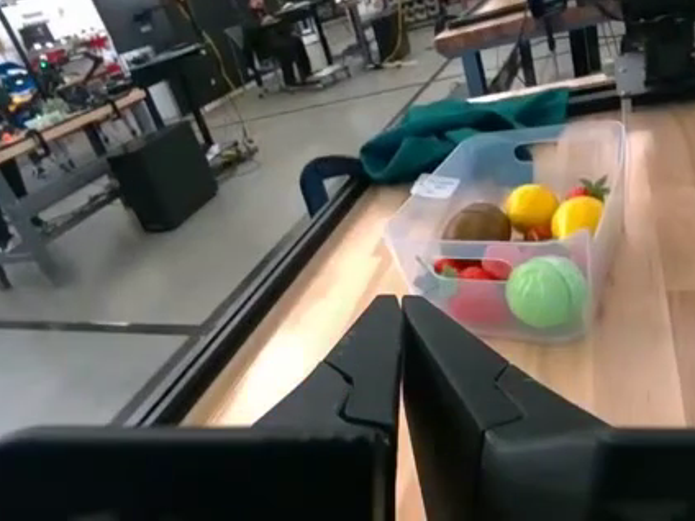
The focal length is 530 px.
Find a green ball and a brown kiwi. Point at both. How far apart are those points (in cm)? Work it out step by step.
Green ball: at (549, 292), depth ≈ 31.0 cm
Brown kiwi: at (477, 221), depth ≈ 41.5 cm
Difference in the image plane ≈ 4.7 cm
Depth difference = 41.5 - 31.0 = 10.5 cm
Distance = √(difference in the image plane² + depth difference²) = √(4.7² + 10.5²) = 11.5 cm
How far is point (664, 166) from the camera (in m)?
0.50
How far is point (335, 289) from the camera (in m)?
0.48
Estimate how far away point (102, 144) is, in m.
3.79
